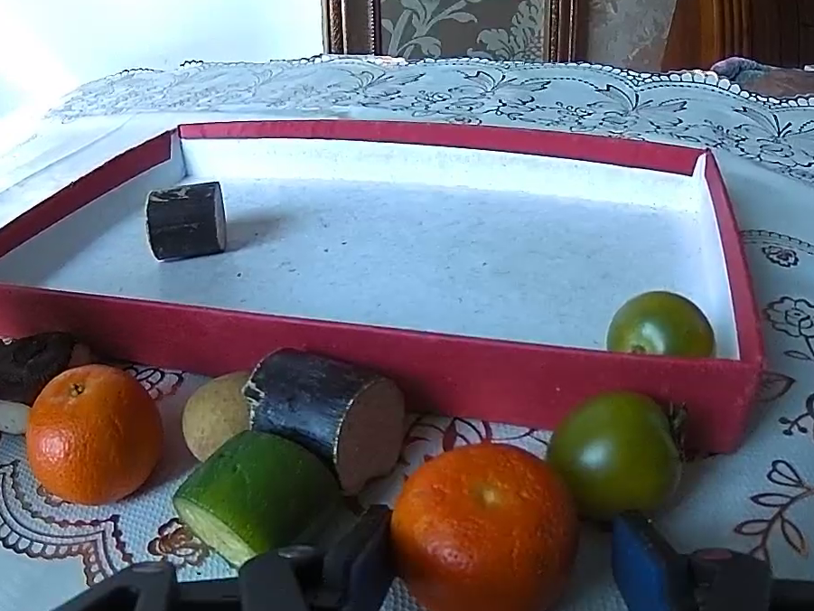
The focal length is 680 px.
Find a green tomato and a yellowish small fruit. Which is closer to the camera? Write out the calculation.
Green tomato: at (659, 324), depth ≈ 20.0 cm
Yellowish small fruit: at (214, 415), depth ≈ 17.6 cm
Compare the depths: 17.6 < 20.0
Answer: yellowish small fruit
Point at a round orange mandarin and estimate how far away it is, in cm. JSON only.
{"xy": [95, 432], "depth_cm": 15.9}
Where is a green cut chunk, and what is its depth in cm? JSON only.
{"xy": [256, 492], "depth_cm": 14.7}
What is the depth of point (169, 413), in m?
0.205
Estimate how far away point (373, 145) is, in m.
0.353
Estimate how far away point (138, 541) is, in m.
0.163
